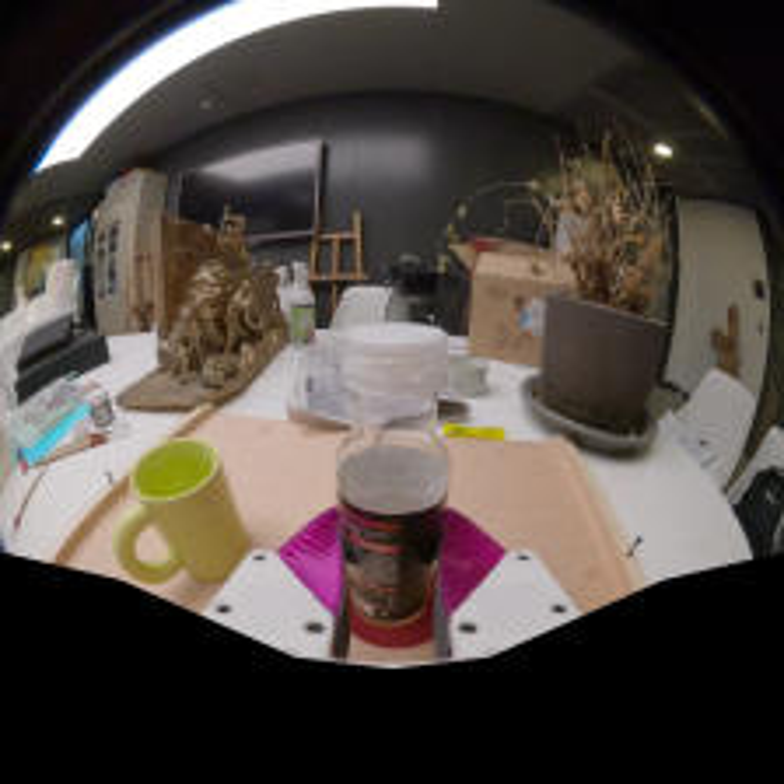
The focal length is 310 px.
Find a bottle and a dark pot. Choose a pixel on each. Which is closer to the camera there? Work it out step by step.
Bottle: at (393, 467), depth ≈ 9.7 cm
Dark pot: at (600, 365), depth ≈ 34.6 cm
Depths: 9.7 < 34.6
Closer to the camera: bottle
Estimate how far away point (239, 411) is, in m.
0.457
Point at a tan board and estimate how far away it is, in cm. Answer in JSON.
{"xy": [544, 498], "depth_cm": 29.0}
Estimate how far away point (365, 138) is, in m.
1.853
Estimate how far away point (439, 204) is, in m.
2.064
